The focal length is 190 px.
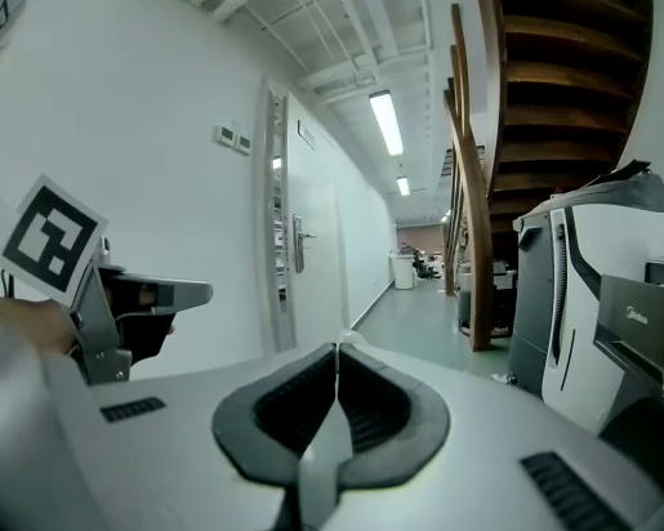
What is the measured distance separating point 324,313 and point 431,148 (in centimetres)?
278.7

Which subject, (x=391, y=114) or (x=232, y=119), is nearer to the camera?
(x=232, y=119)

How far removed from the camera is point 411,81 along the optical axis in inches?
54.05

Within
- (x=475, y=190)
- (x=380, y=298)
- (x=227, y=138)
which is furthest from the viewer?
(x=380, y=298)

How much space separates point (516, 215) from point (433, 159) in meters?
1.864

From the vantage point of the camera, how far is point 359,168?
265.2 centimetres

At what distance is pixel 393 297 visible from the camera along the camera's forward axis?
3449 mm

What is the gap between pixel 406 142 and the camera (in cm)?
250.6

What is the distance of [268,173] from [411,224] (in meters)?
3.491

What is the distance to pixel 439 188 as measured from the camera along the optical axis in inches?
128.94

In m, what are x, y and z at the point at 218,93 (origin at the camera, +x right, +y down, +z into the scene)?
(-0.564, -0.821, 0.664)

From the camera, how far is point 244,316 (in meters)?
0.876

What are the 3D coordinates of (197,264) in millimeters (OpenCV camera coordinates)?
(-523, 4, 680)

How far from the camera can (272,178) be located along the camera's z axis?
1.009 metres

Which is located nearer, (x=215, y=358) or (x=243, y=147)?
(x=215, y=358)

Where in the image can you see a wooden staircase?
(548, 83)

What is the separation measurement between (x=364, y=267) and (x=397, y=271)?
176.0 cm

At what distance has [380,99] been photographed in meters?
1.336
